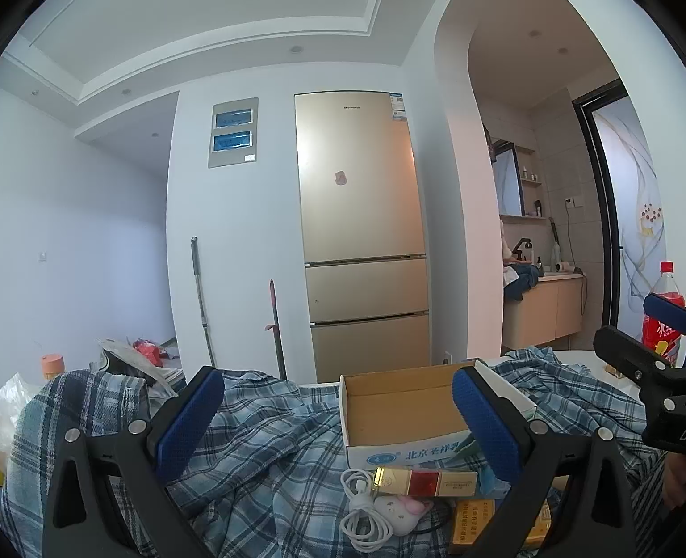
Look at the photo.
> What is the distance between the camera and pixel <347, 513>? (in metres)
Pixel <347, 513> is at a depth of 0.18m.
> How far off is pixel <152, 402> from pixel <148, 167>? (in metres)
The Euclidean distance from pixel <148, 167> to pixel <152, 402> measures 3.68m.
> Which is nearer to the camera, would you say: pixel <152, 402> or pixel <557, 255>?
Looking at pixel <152, 402> and pixel <557, 255>, the camera sits closer to pixel <152, 402>.
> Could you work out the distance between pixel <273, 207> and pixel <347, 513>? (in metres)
Taking depth into account, pixel <273, 207> and pixel <347, 513> are 1.60m apart.
